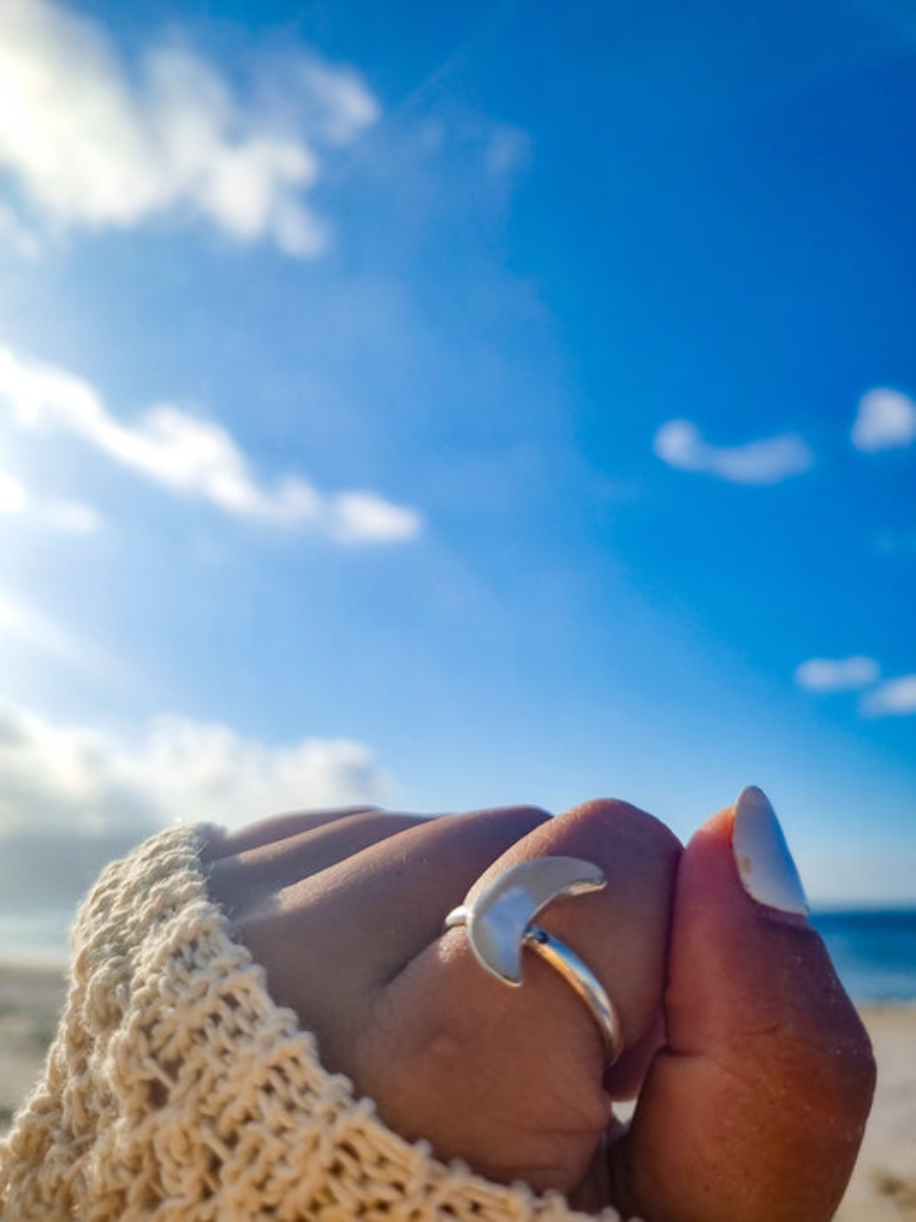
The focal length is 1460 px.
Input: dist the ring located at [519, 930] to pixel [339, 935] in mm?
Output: 26
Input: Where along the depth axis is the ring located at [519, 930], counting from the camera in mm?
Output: 143
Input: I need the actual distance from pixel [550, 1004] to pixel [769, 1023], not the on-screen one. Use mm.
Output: 22
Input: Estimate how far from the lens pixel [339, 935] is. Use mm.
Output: 161
